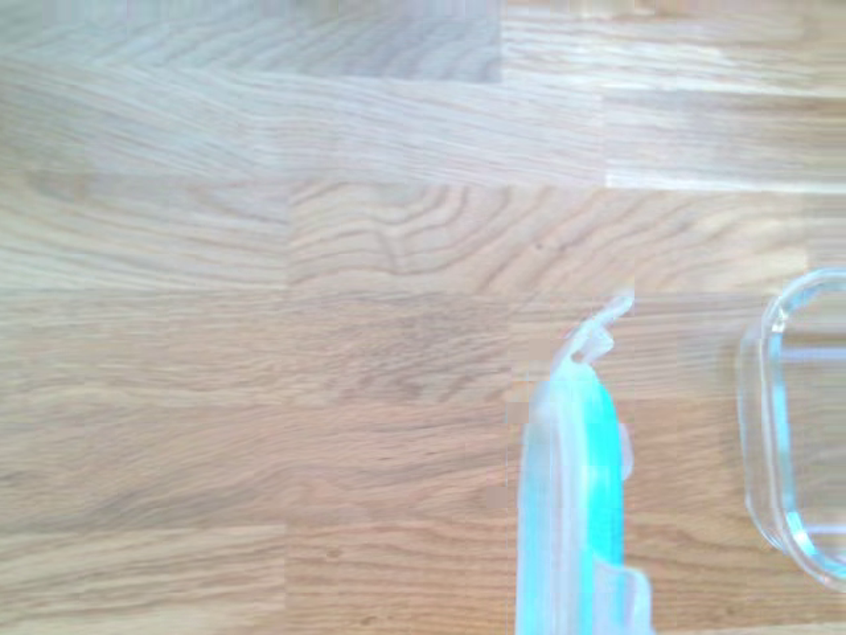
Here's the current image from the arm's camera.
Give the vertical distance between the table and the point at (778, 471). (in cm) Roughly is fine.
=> 5
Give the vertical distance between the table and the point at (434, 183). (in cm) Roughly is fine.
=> 0
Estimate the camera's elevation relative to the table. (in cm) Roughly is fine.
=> 35
